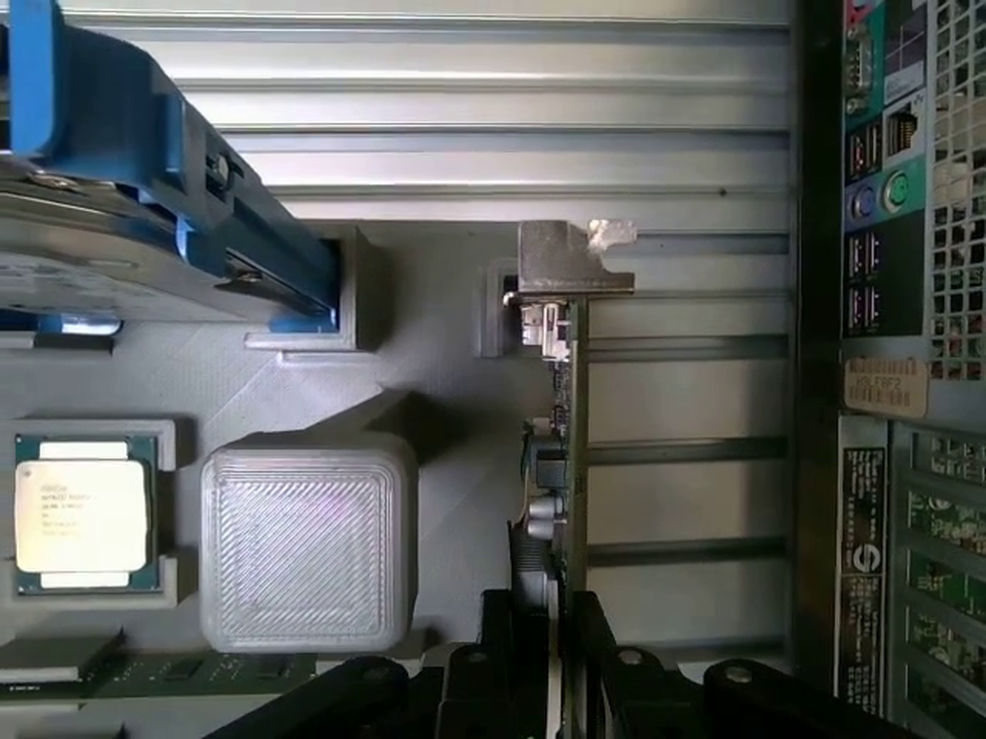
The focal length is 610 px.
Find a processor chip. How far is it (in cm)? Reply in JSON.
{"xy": [80, 508], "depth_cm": 19.8}
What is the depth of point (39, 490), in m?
0.197
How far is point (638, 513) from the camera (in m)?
0.233
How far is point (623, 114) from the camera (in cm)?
22.8
